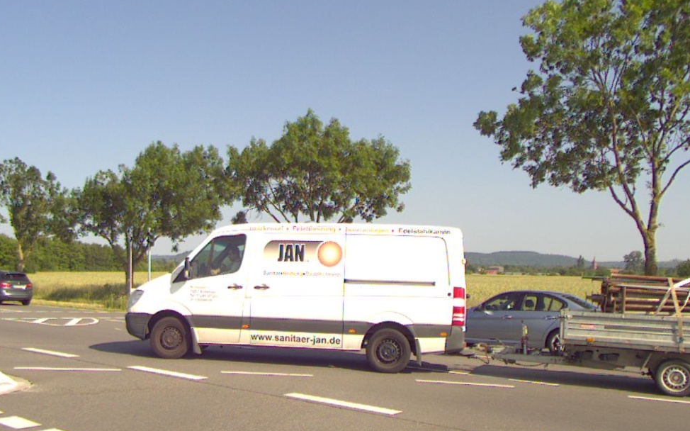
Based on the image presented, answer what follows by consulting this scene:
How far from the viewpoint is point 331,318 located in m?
11.2

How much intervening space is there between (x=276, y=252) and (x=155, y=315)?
7.73 ft

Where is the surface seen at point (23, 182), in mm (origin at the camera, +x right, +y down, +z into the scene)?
(-23553, -2440, 48999)

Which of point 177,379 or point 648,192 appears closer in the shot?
point 177,379

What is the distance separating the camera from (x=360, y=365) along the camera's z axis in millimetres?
11223

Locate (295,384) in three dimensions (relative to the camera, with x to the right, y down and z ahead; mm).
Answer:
(-638, 2076, 8785)

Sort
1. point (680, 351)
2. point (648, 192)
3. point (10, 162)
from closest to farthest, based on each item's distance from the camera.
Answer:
point (680, 351) → point (648, 192) → point (10, 162)

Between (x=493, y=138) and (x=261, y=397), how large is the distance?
21325 millimetres

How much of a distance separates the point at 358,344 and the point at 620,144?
22.2 meters

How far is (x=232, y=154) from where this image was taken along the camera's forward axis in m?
33.2

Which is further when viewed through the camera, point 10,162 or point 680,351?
point 10,162

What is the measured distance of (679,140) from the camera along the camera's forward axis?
25.0 m

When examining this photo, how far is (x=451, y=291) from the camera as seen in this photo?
1112cm

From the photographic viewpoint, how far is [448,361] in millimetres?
12564

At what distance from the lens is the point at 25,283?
29.3 m

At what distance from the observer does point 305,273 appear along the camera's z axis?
11.3 meters

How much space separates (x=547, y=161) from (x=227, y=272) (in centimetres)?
2093

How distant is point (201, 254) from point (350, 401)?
15.0 feet

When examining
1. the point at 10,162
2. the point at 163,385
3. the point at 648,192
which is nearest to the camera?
the point at 163,385

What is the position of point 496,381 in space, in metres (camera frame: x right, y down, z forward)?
(2.12, 2.28, 10.12)

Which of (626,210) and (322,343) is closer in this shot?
(322,343)

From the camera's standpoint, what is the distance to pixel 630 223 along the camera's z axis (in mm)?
26337

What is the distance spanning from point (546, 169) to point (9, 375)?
2469cm
